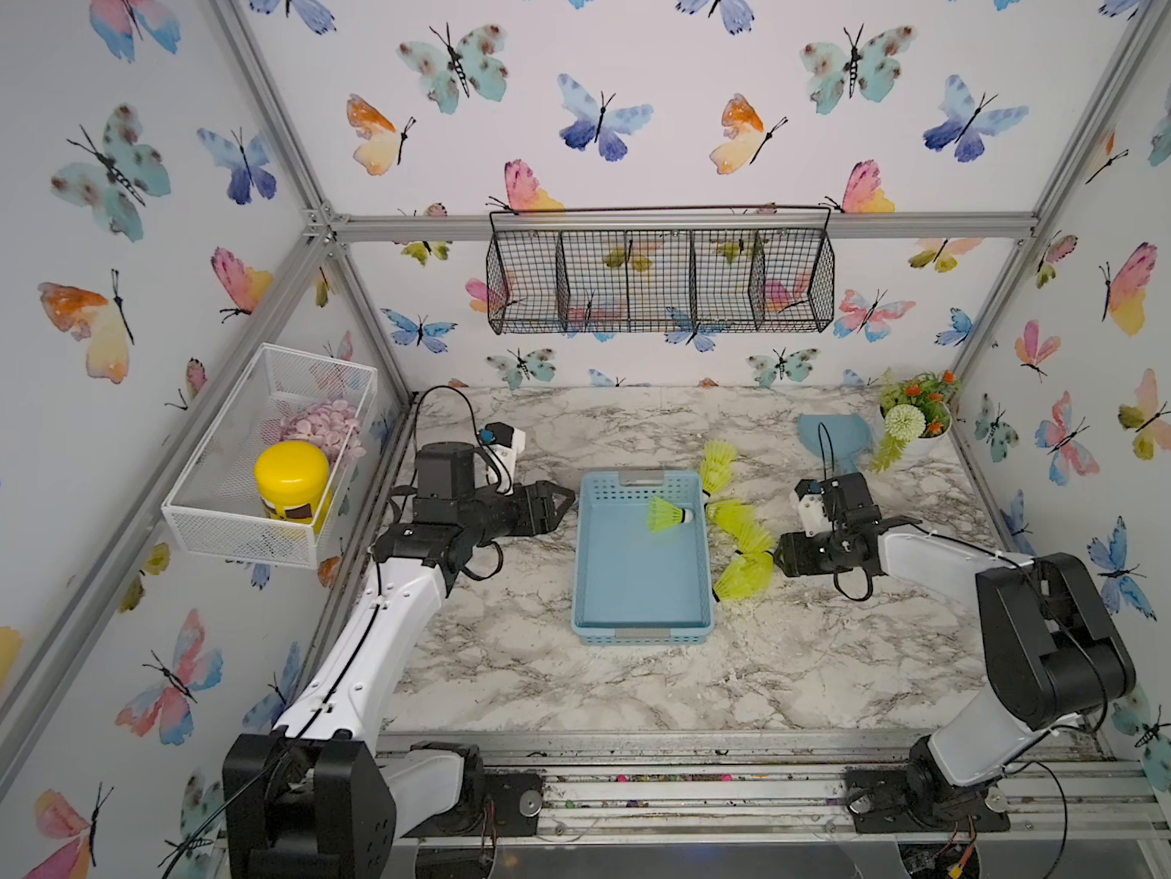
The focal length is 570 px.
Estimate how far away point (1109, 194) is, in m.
0.898
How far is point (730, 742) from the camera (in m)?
0.824
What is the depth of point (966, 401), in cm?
122.0
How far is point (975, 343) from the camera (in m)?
1.134
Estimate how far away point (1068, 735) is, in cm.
82.5
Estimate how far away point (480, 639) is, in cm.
90.1
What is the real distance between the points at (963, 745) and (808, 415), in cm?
71.3
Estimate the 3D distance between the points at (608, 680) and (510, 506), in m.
0.331
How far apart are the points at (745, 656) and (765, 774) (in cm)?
16.1
